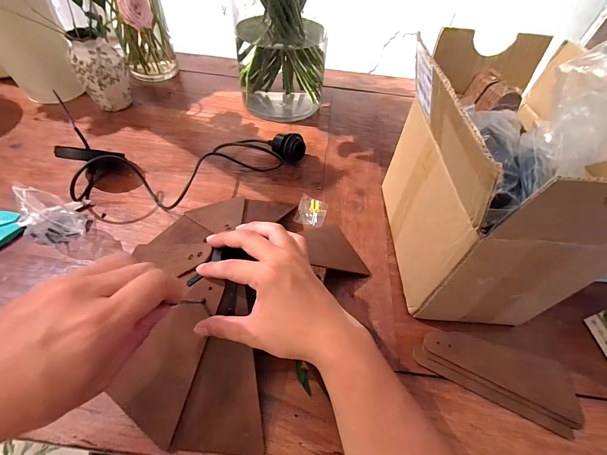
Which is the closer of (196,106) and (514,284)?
(514,284)

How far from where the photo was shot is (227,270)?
10.50 inches

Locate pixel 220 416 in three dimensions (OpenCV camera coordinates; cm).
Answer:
(-8.2, 18.9, 28.7)

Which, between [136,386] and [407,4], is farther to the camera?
[407,4]

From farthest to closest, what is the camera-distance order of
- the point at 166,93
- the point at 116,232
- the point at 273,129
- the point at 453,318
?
the point at 166,93
the point at 273,129
the point at 116,232
the point at 453,318

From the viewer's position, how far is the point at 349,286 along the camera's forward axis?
0.41 metres

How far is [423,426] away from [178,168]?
532 millimetres

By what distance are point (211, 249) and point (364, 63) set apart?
3.983ft

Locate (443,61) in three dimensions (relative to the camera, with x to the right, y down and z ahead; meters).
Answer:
(0.178, -0.211, 0.366)

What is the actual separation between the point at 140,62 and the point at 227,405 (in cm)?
79.4

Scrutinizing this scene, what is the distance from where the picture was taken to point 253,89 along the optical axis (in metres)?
0.76

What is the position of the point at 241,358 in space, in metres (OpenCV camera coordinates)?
(-0.063, 0.132, 0.292)

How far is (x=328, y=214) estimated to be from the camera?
1.601 feet

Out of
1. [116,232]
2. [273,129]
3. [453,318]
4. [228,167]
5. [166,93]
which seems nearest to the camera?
[453,318]

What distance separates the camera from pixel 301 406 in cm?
31.4

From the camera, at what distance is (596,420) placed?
321mm

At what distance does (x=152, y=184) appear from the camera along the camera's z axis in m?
0.51

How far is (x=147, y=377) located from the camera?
0.30 m

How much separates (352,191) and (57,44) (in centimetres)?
67.8

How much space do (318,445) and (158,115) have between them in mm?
675

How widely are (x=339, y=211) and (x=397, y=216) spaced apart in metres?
0.10

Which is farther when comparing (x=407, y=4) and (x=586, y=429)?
(x=407, y=4)

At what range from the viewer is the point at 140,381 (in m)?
0.30
